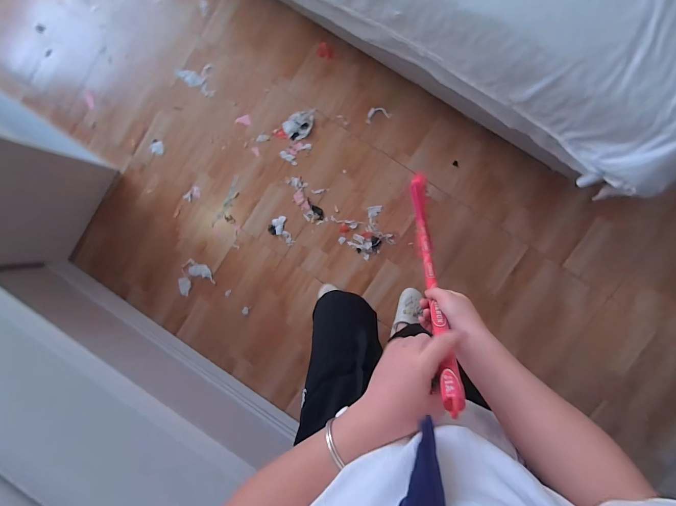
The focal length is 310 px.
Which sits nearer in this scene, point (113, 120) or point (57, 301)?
point (57, 301)

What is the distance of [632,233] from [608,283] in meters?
0.209

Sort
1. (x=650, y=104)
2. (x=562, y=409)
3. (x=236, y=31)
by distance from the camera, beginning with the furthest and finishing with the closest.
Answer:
(x=236, y=31) → (x=650, y=104) → (x=562, y=409)

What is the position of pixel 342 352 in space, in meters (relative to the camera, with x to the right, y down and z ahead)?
(0.008, 0.194, 0.597)

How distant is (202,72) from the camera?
4.237 feet

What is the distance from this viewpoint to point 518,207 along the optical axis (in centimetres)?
125.8

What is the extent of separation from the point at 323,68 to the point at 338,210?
57.4cm

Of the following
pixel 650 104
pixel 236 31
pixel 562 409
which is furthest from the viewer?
pixel 236 31

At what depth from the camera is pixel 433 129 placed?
1.231 m

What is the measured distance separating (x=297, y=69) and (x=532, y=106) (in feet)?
2.897

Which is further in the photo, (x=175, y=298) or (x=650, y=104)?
(x=175, y=298)

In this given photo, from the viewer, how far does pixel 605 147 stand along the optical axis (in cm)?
78.5

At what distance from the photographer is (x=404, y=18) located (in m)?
0.817

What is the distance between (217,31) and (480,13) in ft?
3.503

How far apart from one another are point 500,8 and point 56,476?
4.833 feet

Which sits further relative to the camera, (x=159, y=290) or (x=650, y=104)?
(x=159, y=290)

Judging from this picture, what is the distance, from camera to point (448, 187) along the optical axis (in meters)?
1.274

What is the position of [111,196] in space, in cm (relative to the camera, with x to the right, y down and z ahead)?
(-95.4, -23.7, 128.5)

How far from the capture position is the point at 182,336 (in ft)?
4.427

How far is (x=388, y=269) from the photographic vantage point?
1.270 meters

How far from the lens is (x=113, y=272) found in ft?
4.277

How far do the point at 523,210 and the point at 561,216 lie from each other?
0.132 m

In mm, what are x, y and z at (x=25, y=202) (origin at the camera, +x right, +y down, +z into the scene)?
(-1086, -176, 1062)
